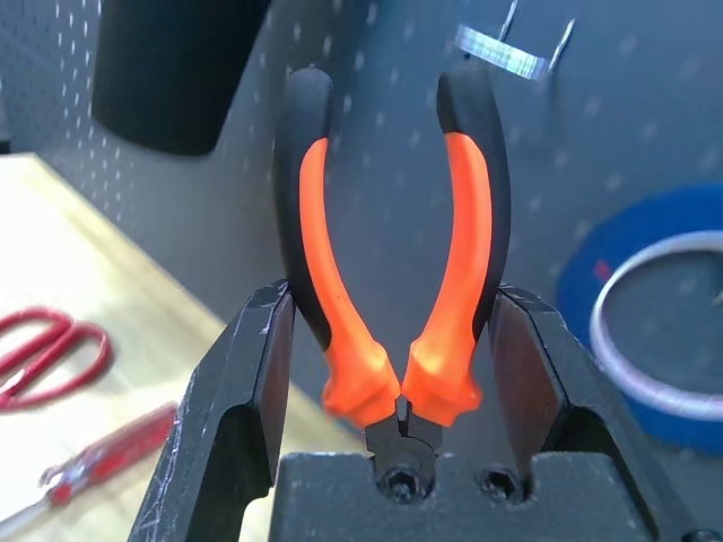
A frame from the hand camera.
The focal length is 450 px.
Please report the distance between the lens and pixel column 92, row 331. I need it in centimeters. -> 37.2 cm
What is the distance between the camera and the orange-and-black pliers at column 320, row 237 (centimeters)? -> 13.0 cm
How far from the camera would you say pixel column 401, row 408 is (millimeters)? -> 141 mm
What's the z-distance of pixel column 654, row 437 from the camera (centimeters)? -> 21.3 cm
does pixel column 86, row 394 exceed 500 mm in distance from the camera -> no
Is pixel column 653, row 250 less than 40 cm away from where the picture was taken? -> yes
